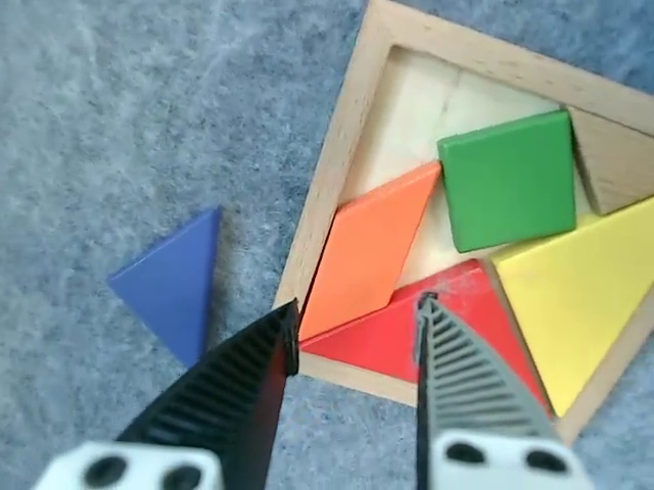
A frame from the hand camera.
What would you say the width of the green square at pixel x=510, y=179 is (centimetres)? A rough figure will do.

Somewhere near 4 cm.

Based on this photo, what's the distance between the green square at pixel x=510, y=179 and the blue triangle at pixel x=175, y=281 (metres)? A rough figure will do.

Estimated: 0.11 m.

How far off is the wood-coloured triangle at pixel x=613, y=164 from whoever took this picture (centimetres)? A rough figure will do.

Approximately 13 cm.

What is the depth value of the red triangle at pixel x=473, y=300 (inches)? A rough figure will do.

6 in or so.

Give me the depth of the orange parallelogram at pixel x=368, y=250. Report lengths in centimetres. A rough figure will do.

It's roughly 14 cm from the lens.

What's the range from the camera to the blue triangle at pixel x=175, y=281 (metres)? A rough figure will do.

Around 0.15 m.

